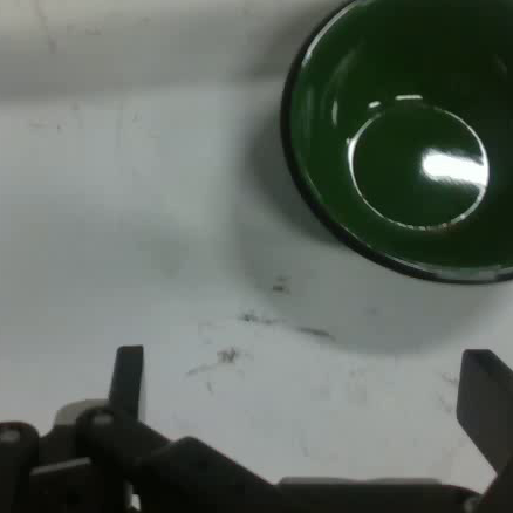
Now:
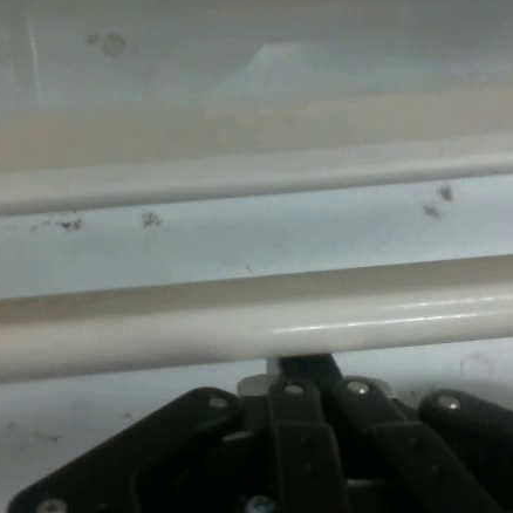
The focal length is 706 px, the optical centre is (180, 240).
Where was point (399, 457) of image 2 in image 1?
on the gripper
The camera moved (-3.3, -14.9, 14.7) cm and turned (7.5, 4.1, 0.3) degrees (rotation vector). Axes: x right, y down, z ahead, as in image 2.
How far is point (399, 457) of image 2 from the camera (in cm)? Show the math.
In image 1: it moves with the camera, so can't triangulate
Estimated depth ≈ 10.8 cm
